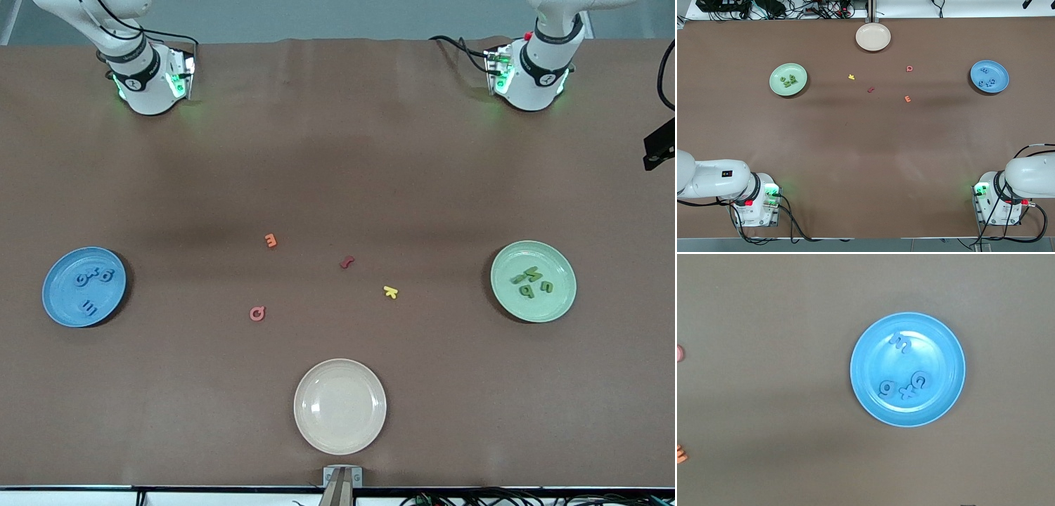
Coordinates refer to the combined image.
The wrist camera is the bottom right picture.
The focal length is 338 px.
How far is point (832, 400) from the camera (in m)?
0.61
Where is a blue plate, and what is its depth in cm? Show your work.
Location: (937, 353)
Endpoints: (849, 369), (965, 369)
Apparent size = 965 - 849 = 116 px
True size ≈ 19.9 cm
Distance from the camera = focal length · true size / apparent size = 338 · 19.9 / 116 = 58.0 cm
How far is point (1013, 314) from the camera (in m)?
0.59
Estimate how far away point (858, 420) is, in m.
0.62
